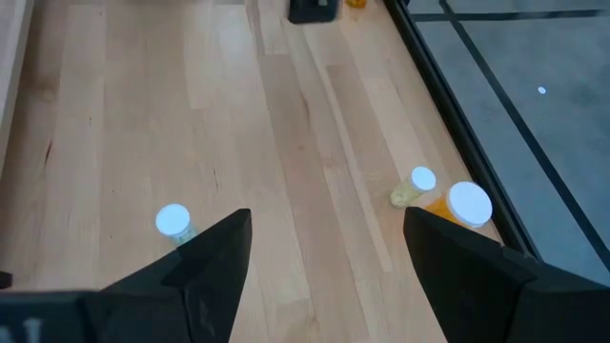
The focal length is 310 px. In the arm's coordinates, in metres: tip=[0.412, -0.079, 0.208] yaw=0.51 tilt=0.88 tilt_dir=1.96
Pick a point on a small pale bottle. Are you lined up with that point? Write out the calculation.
Small pale bottle: pixel (464, 206)
Where the gripper would land if lowered straight down: (284, 298)
Gap right in the picture ≈ 0.171 m
Gap up in the picture ≈ 0.081 m
Picture right, in the arm's axes = (cos(yaw), sin(yaw)) = (cos(0.51), sin(0.51)) = (0.873, 0.488)
Picture up, in the arm's axes = (-sin(yaw), cos(yaw)) = (-0.488, 0.873)
Move = gap right × picture right + gap up × picture up = 0.171 × (0.873, 0.488) + 0.081 × (-0.488, 0.873) = (0.110, 0.154) m
Goal = tip + move = (0.412, -0.079) + (0.110, 0.154) = (0.522, 0.075) m
Distance to move = √(0.110² + 0.154²) = 0.189 m
Lined up (within 0.02 m)? 0.189 ≥ 0.02, so no
